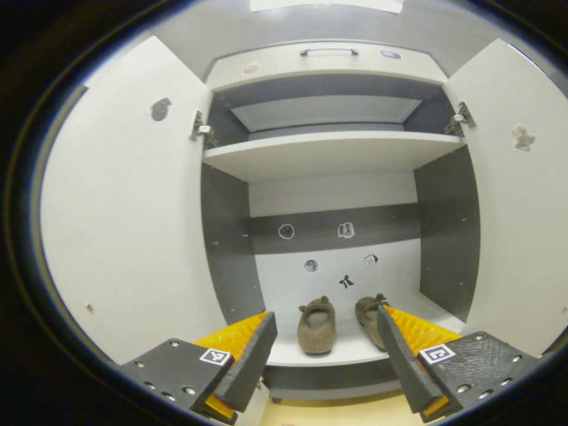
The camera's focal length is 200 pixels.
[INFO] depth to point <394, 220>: 19.9 in
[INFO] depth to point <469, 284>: 9.7 in
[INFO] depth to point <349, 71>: 11.2 in
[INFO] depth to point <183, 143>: 10.4 in
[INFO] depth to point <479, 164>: 8.3 in
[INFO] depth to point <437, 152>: 12.4 in
